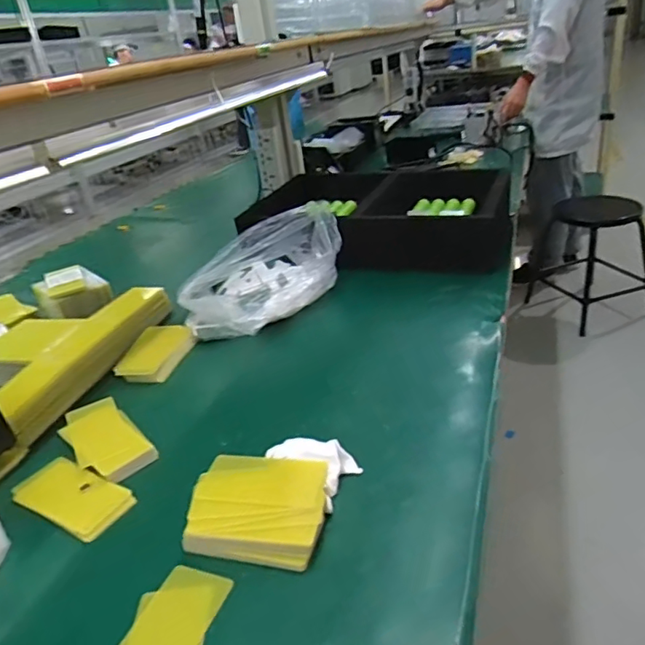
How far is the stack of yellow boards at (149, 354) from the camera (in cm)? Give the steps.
Edge pixels: (180, 324), (132, 382)
Physical size ~ 12.8 cm
Size in the image = sqrt((180 - 132)**2 + (382 - 324)**2) = 75 px
Focal length ~ 550 px
Depth = focal length * physical size / size in the image = 550 * 12.8 / 75 = 93.9 cm
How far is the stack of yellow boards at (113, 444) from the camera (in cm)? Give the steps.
Edge pixels: (83, 406), (130, 476)
Physical size ~ 11.5 cm
Size in the image = sqrt((130 - 83)**2 + (476 - 406)**2) = 84 px
Depth = focal length * physical size / size in the image = 550 * 11.5 / 84 = 75.3 cm
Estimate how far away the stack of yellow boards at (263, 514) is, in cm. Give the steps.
Edge pixels: (186, 515), (325, 515)
Physical size ~ 15.3 cm
Size in the image = 325 - 186 = 139 px
Depth = focal length * physical size / size in the image = 550 * 15.3 / 139 = 60.5 cm
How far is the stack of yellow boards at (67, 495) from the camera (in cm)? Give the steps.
Edge pixels: (12, 494), (136, 502)
Physical size ~ 15.2 cm
Size in the image = sqrt((136 - 12)**2 + (502 - 494)**2) = 124 px
Depth = focal length * physical size / size in the image = 550 * 15.2 / 124 = 67.4 cm
